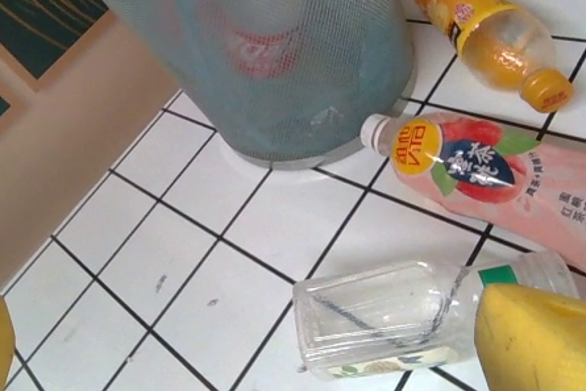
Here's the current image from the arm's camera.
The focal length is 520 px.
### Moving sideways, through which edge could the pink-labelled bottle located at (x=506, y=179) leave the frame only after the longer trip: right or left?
left

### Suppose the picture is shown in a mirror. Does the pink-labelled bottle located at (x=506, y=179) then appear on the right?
no

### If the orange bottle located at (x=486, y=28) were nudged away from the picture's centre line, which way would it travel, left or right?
right

